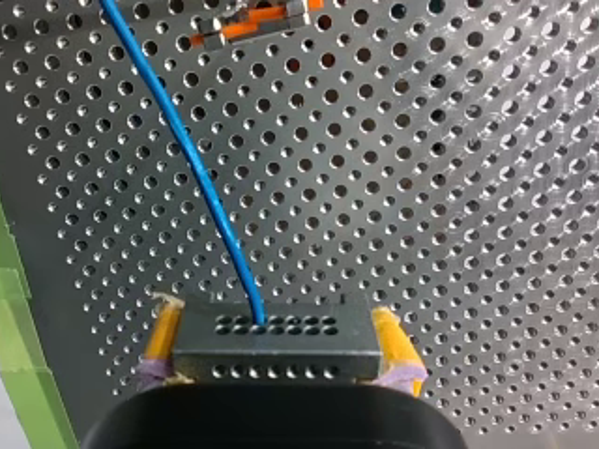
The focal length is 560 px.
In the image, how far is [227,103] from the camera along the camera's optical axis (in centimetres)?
33.7

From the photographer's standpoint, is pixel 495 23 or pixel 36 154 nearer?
pixel 495 23

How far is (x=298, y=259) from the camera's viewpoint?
380 mm

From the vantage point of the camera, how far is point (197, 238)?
37.7 centimetres

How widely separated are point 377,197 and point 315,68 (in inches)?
3.50

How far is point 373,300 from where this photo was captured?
39.4 cm

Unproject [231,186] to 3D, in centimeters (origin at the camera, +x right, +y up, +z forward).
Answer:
(-4.4, 2.5, 36.4)

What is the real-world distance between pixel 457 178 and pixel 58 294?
0.938 feet

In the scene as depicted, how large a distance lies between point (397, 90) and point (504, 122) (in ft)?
0.212

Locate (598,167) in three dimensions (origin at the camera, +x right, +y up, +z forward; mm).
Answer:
(177, 34, 347)

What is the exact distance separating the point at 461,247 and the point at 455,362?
9.3cm

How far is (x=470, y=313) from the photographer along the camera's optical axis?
0.398 metres

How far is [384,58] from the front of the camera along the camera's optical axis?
32.3cm

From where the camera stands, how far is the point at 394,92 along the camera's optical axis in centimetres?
33.1

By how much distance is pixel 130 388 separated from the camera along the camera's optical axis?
0.436m

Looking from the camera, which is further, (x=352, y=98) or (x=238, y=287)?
(x=238, y=287)

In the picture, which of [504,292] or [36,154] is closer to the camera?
[36,154]
